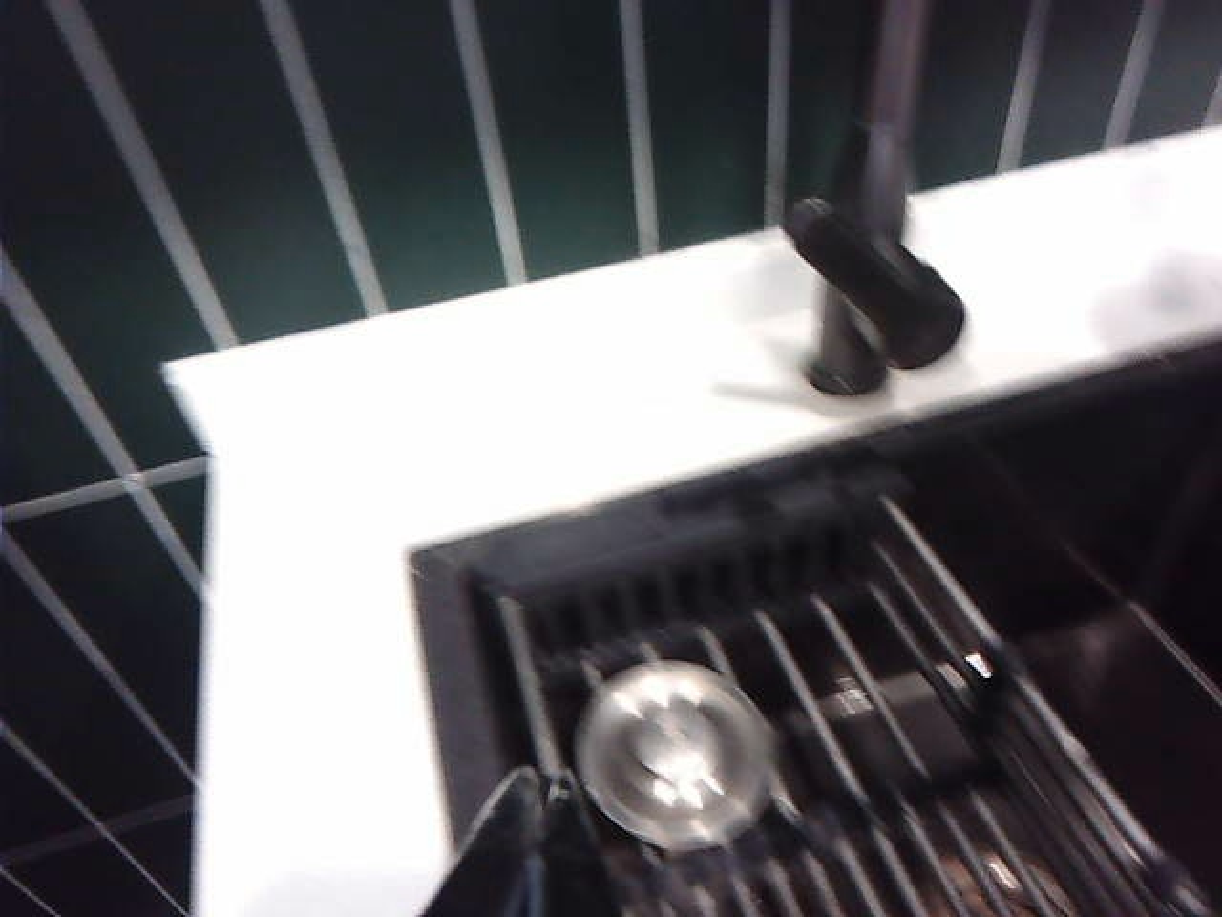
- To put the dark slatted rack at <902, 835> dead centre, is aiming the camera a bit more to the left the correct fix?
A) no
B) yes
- A
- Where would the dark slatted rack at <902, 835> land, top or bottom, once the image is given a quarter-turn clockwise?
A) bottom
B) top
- A
